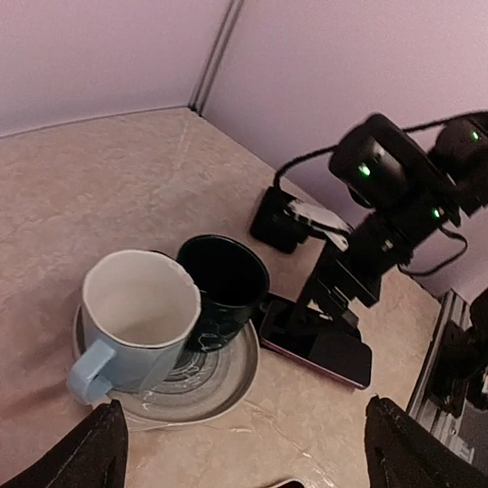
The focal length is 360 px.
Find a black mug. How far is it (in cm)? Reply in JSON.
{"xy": [229, 273], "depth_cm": 37.2}
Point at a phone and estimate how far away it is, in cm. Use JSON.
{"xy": [332, 351], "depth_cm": 39.9}
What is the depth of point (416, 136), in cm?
59.5
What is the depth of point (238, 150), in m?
0.73
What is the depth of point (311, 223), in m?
0.35
